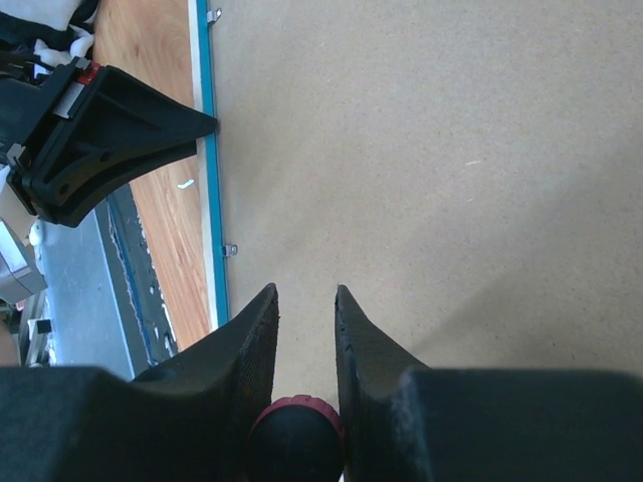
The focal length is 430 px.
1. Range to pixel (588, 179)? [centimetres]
around 13.8 centimetres
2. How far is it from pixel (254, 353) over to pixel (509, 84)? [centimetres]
around 13.2 centimetres
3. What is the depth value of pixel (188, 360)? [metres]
around 0.083 metres
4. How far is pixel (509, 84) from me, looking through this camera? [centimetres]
around 15.7 centimetres
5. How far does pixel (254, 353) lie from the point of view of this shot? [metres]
around 0.099 metres
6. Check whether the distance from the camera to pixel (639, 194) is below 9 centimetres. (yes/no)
no
